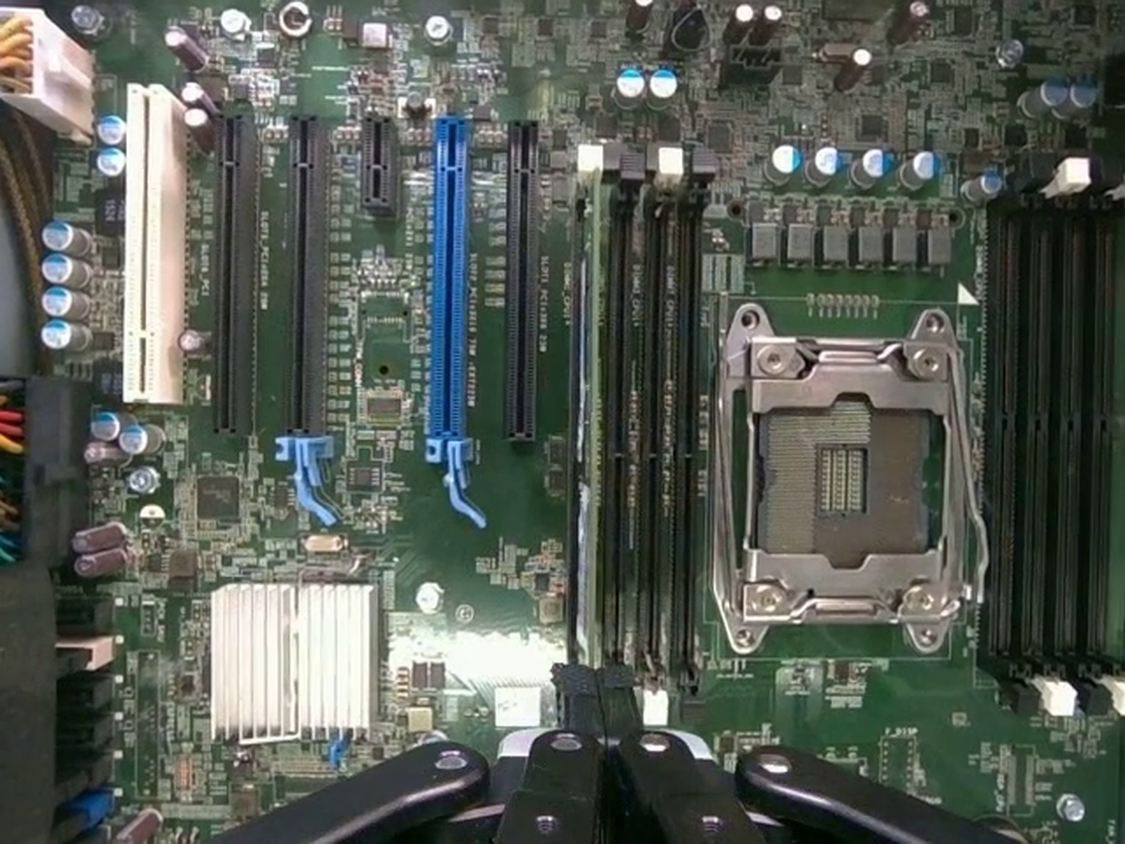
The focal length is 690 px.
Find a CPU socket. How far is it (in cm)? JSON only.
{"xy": [846, 514], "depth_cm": 20.5}
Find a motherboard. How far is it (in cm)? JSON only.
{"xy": [517, 338], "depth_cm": 20.1}
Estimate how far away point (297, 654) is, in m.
0.194
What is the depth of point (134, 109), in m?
0.184
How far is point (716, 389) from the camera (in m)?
0.205
